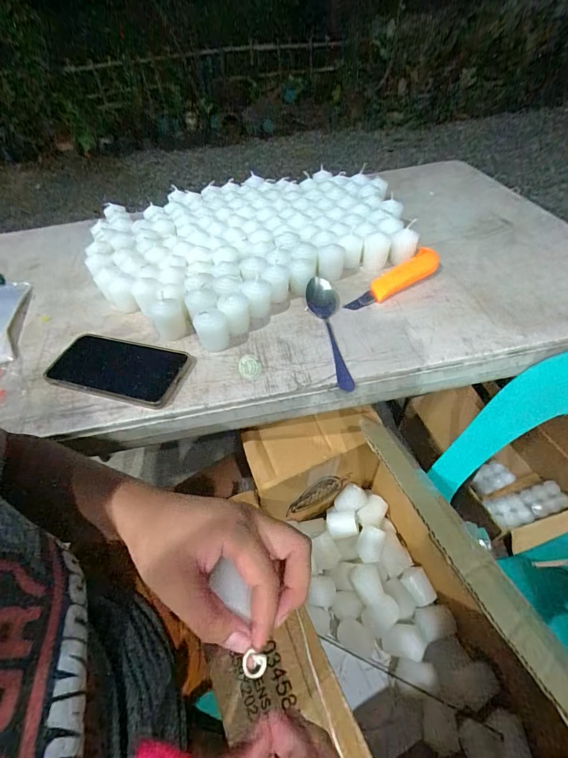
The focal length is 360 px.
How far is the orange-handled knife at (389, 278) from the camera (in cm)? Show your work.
Edges: (347, 310), (434, 250)
Physical size parallel to the image plane ≈ 14.3 cm
Size in pixels = sqrt((434 - 347)^2 + (310 - 250)^2) = 106 px
Distance = focal length * physical size / size in pixels = 360 * 14.3 / 106 = 48.6 cm
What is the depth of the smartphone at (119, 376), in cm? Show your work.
Edges: (56, 358), (181, 385)
Physical size parallel to the image plane ≈ 14.8 cm
Size in pixels = sqrt((181 - 56)^2 + (385 - 358)^2) = 128 px
Distance = focal length * physical size / size in pixels = 360 * 14.8 / 128 = 41.6 cm
